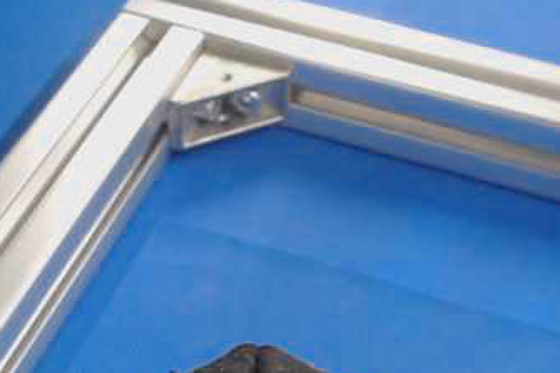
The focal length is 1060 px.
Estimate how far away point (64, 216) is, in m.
0.281
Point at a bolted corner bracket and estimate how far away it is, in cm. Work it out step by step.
Location: (229, 97)
Opposite edges: (229, 57), (229, 136)
Apparent size = 136 - 57 = 79 px
True size: about 2.5 cm
Distance = focal length * true size / apparent size = 1060 * 2.5 / 79 = 33.5 cm
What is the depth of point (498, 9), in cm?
40.3
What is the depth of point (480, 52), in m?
0.334
